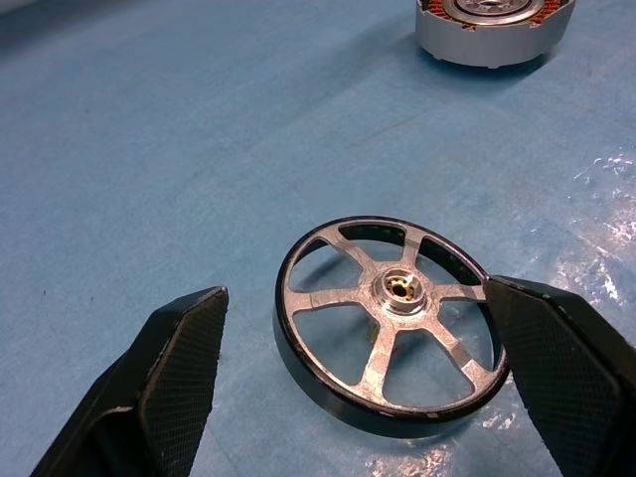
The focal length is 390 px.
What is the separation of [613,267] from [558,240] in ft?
0.073

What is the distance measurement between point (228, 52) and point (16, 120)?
0.158 m

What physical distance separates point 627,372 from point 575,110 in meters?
0.199

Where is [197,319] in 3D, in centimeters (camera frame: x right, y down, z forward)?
(-2.6, 1.7, 8.5)

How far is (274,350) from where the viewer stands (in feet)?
0.513

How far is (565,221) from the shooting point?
0.175 metres

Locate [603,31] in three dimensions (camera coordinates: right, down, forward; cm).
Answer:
(18.5, -13.6, 25.0)

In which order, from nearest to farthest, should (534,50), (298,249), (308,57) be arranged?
1. (298,249)
2. (534,50)
3. (308,57)

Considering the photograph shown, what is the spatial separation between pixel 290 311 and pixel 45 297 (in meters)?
0.133

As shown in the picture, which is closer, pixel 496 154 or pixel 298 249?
pixel 298 249

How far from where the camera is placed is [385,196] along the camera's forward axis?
0.640 ft

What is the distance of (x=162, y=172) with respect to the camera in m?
0.224

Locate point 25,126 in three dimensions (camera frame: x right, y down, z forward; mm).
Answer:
(-202, -79, 268)

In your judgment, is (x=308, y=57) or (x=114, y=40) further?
(x=114, y=40)

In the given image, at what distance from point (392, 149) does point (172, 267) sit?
5.07 inches

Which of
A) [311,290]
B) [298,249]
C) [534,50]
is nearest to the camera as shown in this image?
[298,249]

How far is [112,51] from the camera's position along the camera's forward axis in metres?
0.320

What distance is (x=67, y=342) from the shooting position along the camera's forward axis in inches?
6.67

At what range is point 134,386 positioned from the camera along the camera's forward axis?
6.3cm

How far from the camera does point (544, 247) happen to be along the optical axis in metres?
0.169

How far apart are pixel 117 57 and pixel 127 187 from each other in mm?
159

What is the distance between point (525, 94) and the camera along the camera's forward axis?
0.225 metres

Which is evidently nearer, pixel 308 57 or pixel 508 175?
pixel 508 175
